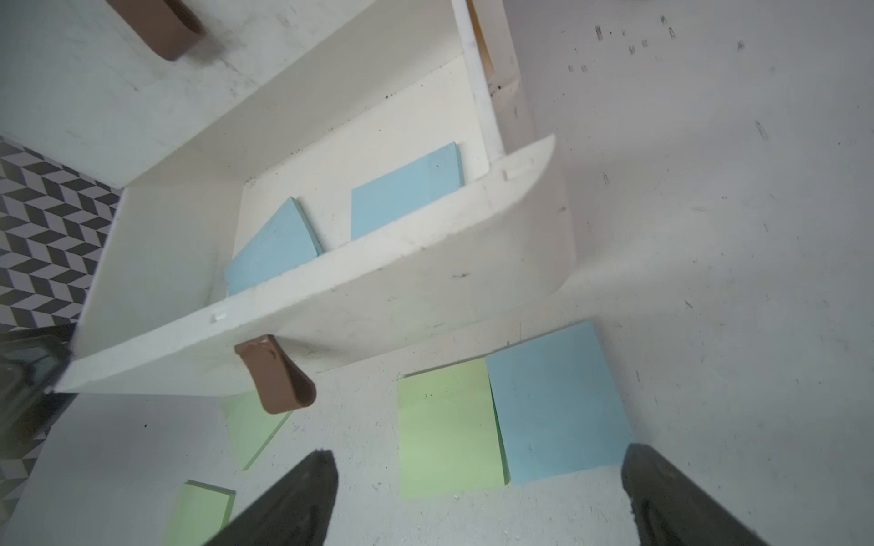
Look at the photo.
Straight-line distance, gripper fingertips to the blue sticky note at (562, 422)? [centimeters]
roughly 11.4cm

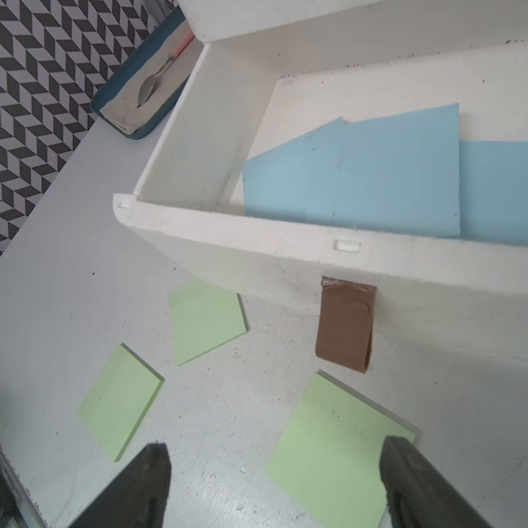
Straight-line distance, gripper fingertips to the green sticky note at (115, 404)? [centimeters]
roughly 24.5cm

